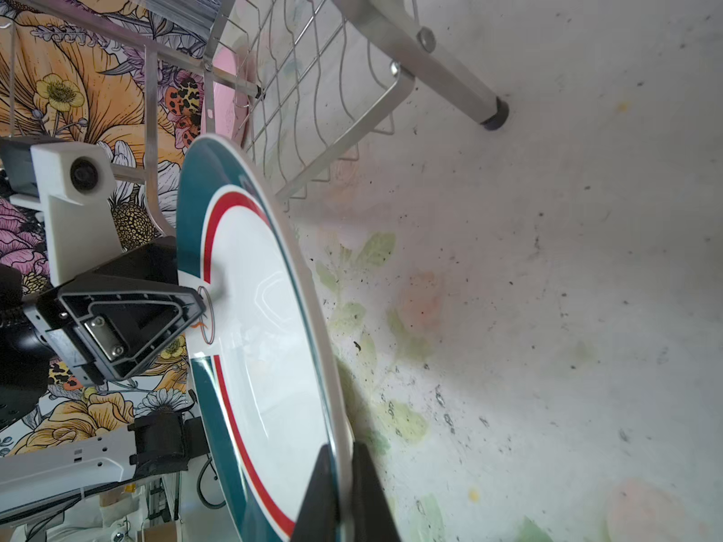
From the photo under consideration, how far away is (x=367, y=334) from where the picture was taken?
0.917 ft

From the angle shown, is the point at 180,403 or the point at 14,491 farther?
the point at 180,403

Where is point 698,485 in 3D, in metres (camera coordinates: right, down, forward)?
(0.141, 0.084, 0.132)

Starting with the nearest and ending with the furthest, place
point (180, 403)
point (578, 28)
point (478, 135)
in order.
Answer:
1. point (578, 28)
2. point (478, 135)
3. point (180, 403)

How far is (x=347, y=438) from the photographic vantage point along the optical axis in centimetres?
7.0

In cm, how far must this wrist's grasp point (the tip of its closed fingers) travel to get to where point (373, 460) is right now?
20.7

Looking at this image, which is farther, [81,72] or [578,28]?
[81,72]

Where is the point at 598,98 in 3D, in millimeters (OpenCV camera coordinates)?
(119, -81, 165)

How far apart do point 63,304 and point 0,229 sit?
62.5 centimetres

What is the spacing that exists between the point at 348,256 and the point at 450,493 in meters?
0.200

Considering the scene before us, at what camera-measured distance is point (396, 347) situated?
10.01 inches

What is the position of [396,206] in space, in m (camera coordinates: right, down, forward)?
(0.028, -0.049, 0.261)

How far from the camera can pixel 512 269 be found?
0.626 ft

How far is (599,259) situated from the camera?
16.1cm

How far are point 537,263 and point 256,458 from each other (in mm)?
200

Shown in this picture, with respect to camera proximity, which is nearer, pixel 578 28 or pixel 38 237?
pixel 578 28

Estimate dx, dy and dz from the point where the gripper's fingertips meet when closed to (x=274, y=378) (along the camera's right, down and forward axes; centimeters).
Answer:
(-3.8, -0.3, 6.2)

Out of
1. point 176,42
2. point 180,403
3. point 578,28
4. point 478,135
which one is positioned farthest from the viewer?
point 180,403

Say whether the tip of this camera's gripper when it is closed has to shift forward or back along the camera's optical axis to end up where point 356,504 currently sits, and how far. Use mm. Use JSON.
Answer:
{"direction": "back", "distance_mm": 26}

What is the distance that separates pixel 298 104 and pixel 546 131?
29.4 centimetres

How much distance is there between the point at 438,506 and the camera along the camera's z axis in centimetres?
21.9

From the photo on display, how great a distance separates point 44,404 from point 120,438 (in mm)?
383

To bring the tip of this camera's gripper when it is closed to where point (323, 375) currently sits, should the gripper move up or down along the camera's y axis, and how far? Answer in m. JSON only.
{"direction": "up", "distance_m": 0.033}

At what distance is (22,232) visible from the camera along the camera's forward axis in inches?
21.53

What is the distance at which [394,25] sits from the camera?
132mm

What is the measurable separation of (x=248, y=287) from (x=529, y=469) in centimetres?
18.8

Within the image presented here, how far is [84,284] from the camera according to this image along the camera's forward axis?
170 millimetres
